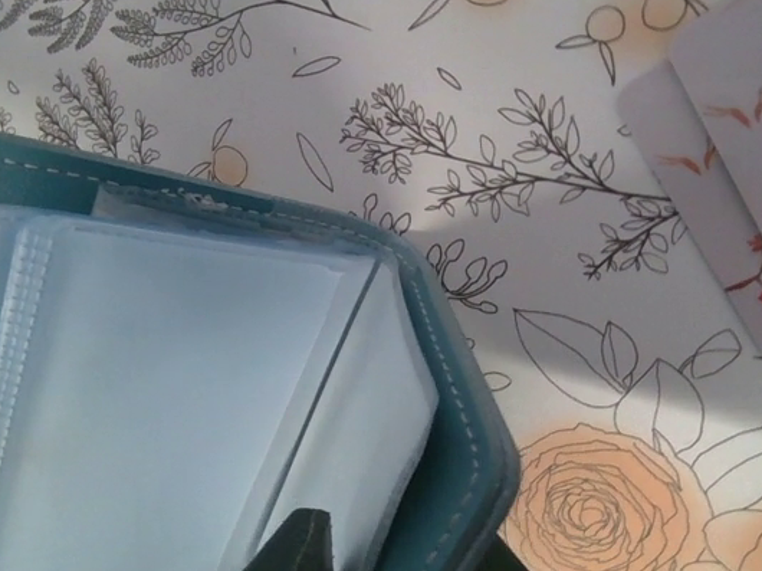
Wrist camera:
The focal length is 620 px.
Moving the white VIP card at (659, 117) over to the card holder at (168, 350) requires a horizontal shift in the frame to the left.
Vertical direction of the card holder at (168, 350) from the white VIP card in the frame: down
